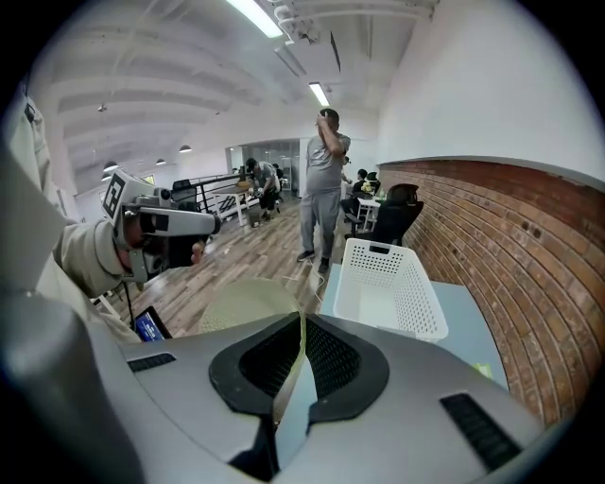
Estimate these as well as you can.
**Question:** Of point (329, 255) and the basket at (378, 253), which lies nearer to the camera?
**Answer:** The basket at (378, 253)

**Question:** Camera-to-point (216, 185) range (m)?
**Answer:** 3.20 m

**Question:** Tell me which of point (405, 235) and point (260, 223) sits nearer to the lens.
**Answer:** Point (405, 235)

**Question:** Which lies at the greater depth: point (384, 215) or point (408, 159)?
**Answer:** Point (408, 159)

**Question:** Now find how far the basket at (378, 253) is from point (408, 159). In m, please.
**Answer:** 1.60 m

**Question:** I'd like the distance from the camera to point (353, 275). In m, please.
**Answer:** 0.57 m

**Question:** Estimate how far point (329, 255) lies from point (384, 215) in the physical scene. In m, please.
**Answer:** 0.88 m

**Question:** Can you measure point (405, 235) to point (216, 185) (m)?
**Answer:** 4.12 m

